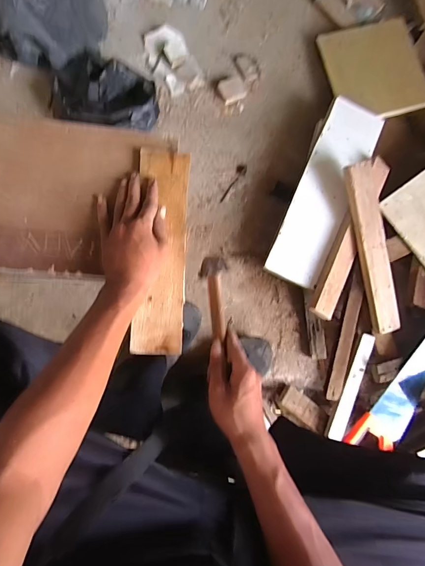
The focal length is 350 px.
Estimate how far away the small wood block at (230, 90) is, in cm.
78.2
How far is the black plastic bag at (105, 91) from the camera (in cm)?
72.4
